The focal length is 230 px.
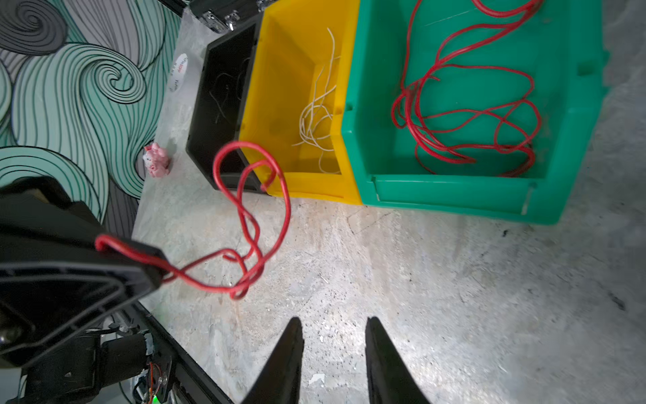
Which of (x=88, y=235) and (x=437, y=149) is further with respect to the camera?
(x=437, y=149)

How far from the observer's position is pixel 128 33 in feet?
1.931

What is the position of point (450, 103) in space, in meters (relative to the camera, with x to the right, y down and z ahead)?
(0.098, -0.074, 0.190)

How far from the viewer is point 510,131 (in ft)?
0.538

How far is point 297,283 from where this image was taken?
0.256 meters

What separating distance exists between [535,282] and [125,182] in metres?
0.828

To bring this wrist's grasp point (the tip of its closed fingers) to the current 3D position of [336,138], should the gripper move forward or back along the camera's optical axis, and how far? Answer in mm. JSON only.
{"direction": "forward", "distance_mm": 66}

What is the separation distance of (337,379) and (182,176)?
0.450 metres

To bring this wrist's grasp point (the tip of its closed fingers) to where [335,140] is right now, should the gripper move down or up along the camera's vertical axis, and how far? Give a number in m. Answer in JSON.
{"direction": "up", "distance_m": 0.089}

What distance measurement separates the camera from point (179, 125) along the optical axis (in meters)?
0.519

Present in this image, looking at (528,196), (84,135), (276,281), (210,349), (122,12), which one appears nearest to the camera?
(528,196)

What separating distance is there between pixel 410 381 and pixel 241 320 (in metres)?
0.292

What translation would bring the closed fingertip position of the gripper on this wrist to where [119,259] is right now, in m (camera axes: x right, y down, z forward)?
(-0.091, -0.026, 0.004)

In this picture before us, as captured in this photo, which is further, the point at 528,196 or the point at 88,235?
the point at 528,196

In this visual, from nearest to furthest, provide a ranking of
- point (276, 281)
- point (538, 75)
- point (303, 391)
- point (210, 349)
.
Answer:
point (538, 75) < point (303, 391) < point (276, 281) < point (210, 349)

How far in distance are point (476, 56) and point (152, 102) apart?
2.581 ft

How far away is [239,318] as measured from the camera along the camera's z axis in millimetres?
300

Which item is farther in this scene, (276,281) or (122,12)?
(122,12)

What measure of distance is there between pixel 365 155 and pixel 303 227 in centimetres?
13.0

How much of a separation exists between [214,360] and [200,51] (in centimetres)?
58.3

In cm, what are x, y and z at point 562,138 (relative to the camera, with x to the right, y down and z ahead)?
(10.3, -2.5, 10.2)

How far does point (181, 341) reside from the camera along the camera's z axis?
14.61 inches

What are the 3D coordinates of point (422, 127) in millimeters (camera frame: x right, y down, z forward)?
(77, -57, 195)

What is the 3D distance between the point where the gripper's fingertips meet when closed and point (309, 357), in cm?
17.2

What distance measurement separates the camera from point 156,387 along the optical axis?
1.191ft

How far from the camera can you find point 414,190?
0.519 ft

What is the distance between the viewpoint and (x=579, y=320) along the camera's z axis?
0.134m
